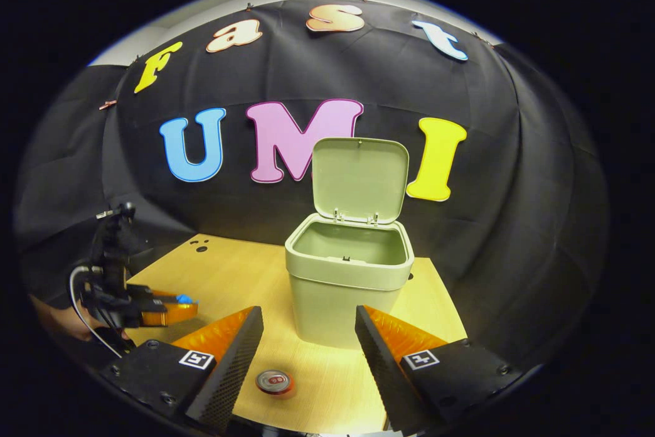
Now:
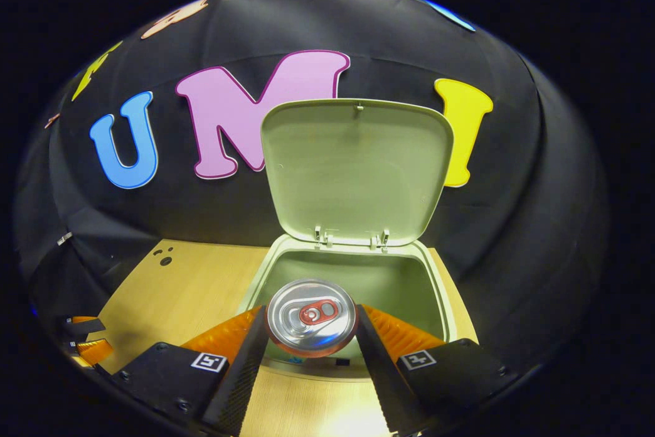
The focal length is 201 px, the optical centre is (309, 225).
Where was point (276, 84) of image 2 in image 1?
[316, 122]
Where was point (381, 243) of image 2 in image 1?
[373, 221]
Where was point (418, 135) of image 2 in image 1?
[390, 156]
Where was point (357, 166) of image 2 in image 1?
[359, 173]
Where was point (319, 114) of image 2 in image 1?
[341, 144]
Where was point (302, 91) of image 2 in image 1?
[331, 128]
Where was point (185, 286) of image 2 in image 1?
[218, 267]
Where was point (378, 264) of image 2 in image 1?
[373, 240]
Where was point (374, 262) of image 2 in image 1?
[370, 237]
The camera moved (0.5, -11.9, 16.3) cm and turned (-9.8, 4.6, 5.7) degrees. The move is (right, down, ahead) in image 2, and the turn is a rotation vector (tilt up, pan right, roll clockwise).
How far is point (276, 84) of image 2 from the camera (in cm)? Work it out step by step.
In image 1: (316, 122)
Lens distortion: too large to triangulate
Depth by eye ≈ 26.5 cm
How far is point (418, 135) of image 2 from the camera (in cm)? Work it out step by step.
In image 1: (390, 156)
Lens distortion: too large to triangulate
Depth by eye ≈ 14.9 cm
